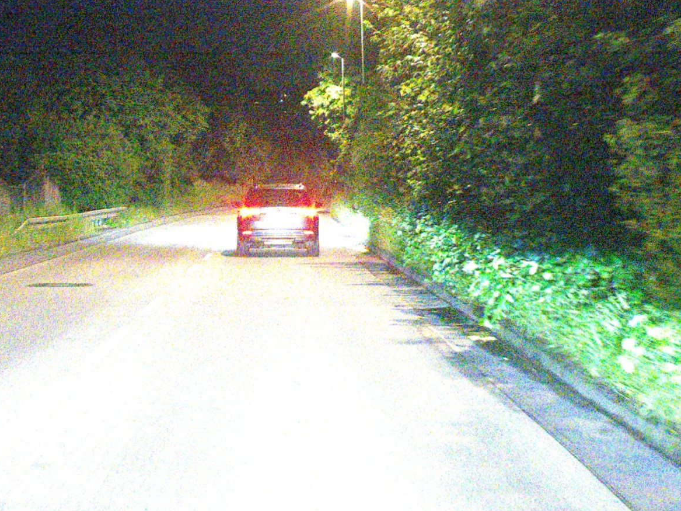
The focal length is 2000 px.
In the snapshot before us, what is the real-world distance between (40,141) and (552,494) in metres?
58.5

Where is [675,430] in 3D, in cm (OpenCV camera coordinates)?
(197, 102, 1180)

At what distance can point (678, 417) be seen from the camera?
12.2 metres

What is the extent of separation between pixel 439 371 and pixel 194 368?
6.87 feet

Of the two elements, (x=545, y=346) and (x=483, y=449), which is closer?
(x=483, y=449)

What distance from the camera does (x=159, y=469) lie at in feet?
36.3

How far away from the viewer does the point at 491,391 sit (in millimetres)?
15267

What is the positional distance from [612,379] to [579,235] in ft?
4.33

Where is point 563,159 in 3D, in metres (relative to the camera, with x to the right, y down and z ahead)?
(1.76, -0.75, 15.73)

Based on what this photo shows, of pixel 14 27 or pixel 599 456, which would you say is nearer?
pixel 599 456

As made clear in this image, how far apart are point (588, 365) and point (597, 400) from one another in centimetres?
121

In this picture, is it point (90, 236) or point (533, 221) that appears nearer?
point (533, 221)

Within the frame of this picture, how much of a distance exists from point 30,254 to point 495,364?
81.6 ft

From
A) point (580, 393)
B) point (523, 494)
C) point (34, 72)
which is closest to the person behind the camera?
point (523, 494)

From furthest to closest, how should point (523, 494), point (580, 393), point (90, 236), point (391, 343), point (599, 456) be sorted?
point (90, 236) > point (391, 343) > point (580, 393) > point (599, 456) > point (523, 494)

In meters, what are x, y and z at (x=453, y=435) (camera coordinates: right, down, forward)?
(0.71, 1.12, 12.61)

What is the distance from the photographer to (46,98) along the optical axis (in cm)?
7594

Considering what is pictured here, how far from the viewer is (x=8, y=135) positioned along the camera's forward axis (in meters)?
70.4

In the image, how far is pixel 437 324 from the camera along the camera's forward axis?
2259 centimetres

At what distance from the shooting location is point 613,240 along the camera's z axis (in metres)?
14.6

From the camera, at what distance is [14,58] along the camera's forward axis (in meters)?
76.2

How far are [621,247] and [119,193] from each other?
52.7 meters

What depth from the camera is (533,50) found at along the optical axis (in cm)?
1627
